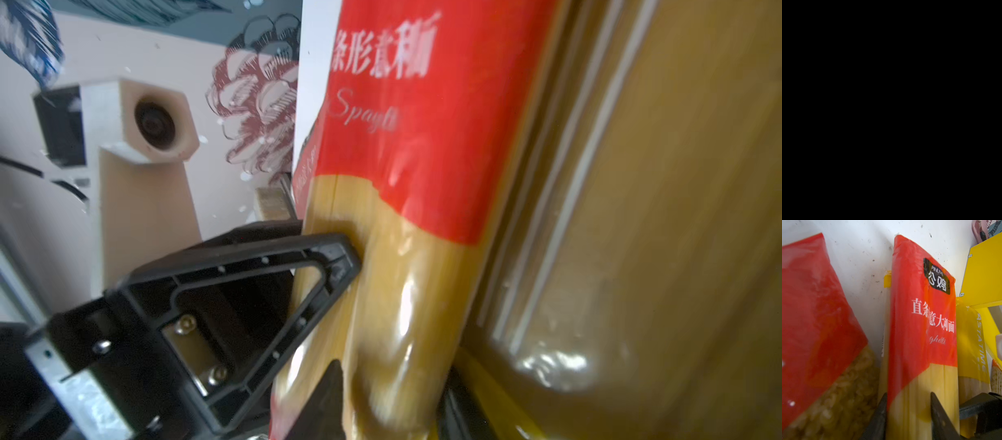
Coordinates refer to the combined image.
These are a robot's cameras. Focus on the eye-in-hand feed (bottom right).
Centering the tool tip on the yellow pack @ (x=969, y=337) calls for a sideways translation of 11.3 centimetres to the right.
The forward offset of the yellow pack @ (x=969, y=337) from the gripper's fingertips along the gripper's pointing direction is 12.9 centimetres.
